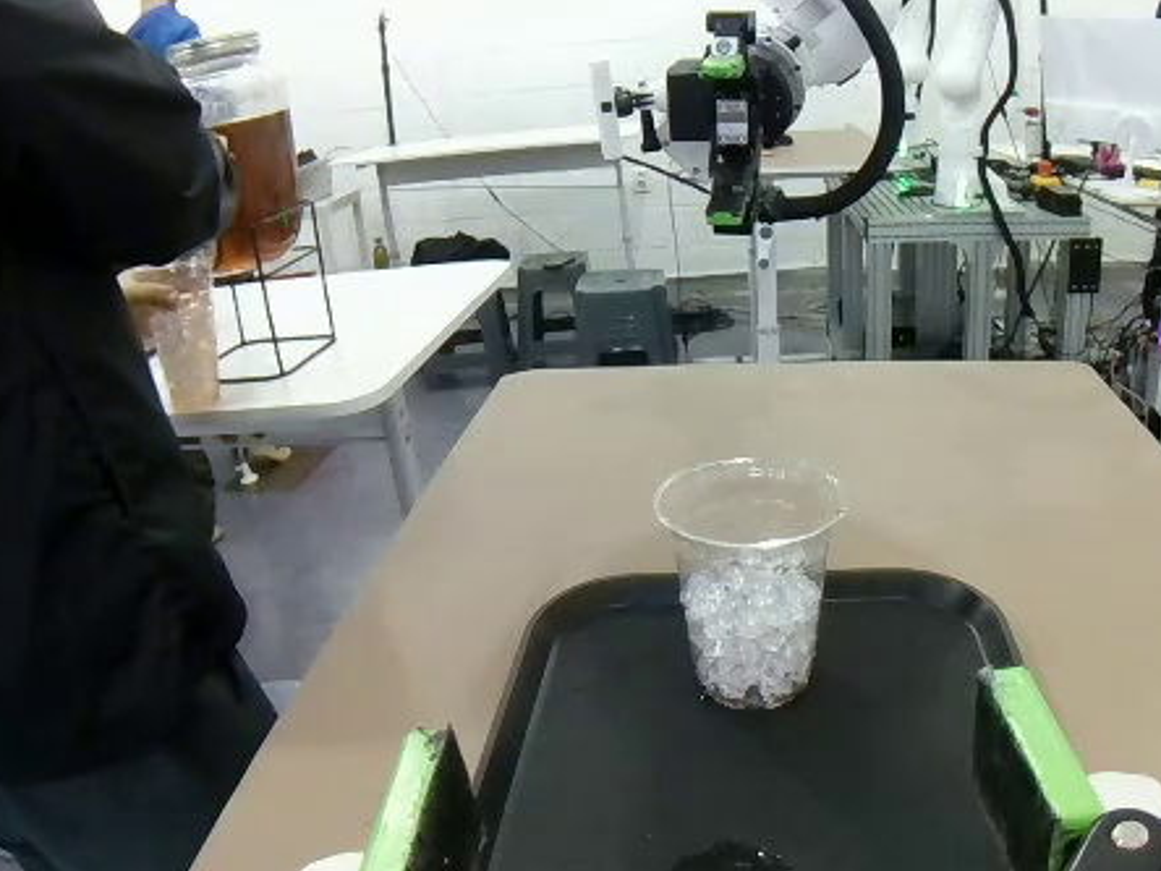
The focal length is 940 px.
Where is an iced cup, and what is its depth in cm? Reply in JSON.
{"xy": [751, 587], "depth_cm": 42.2}
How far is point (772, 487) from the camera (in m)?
0.471
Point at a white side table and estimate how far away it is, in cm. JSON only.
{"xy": [356, 325], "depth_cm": 109.2}
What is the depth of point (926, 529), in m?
0.626
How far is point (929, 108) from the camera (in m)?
2.484
